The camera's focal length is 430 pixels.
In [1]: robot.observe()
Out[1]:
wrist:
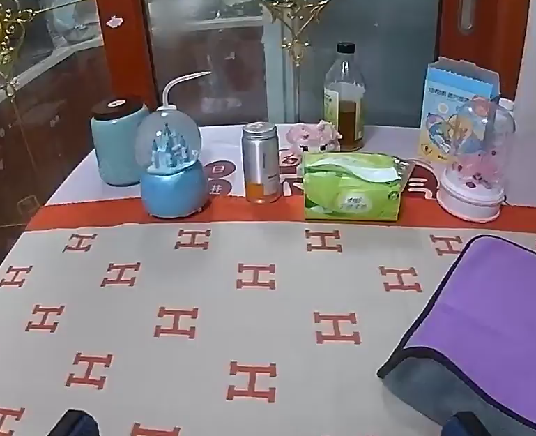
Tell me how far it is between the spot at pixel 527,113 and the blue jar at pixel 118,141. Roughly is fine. 86 cm
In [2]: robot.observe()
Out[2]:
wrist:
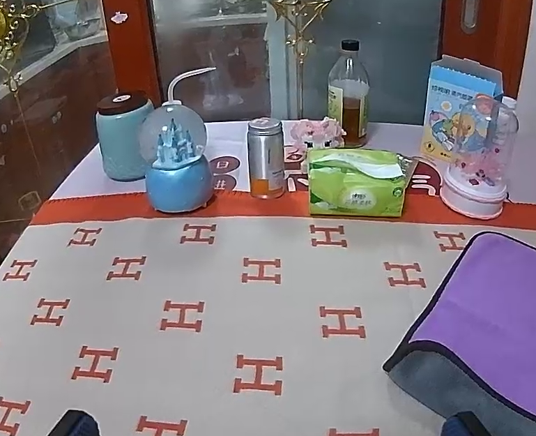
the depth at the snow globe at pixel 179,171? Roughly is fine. 59 cm
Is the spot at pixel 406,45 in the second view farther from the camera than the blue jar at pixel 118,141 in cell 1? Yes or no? yes
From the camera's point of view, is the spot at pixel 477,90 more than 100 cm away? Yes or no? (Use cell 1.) no
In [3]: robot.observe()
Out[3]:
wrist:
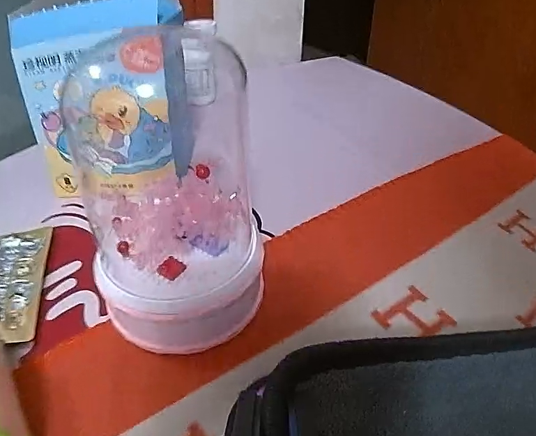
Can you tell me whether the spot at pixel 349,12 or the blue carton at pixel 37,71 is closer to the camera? the blue carton at pixel 37,71
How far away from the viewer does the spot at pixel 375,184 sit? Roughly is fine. 39 cm
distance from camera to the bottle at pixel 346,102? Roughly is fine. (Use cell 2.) 73 cm
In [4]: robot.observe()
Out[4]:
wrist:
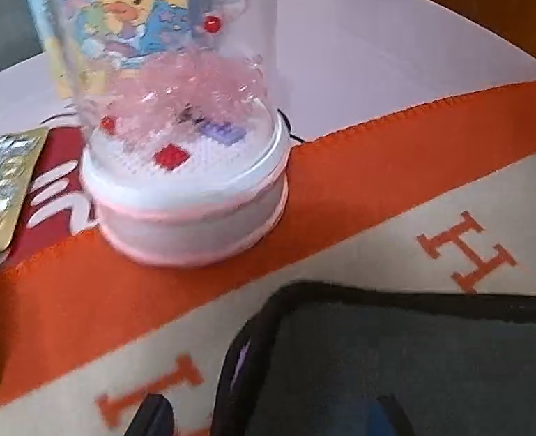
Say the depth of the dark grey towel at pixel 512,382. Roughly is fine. 15 cm
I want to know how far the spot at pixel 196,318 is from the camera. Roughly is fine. 18 cm
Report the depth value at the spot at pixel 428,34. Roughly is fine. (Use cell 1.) 82 cm
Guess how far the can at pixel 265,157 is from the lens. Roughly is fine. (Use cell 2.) 62 cm
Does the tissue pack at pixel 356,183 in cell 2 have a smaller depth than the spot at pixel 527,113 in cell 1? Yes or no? yes
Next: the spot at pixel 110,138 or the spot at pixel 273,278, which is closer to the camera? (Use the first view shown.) the spot at pixel 273,278
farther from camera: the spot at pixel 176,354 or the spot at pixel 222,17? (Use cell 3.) the spot at pixel 222,17
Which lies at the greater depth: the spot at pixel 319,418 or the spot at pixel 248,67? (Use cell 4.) the spot at pixel 248,67
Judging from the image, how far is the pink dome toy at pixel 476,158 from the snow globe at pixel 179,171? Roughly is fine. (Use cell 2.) 43 cm
